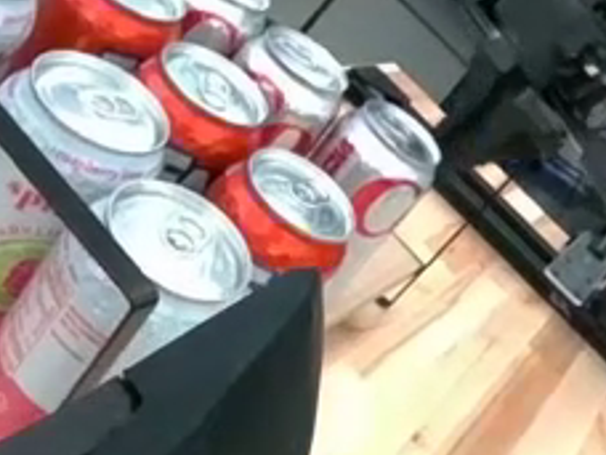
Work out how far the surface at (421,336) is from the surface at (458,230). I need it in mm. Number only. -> 206
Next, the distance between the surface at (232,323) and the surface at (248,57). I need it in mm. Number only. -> 395
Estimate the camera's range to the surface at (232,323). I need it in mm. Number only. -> 91
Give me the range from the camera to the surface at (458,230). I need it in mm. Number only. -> 883
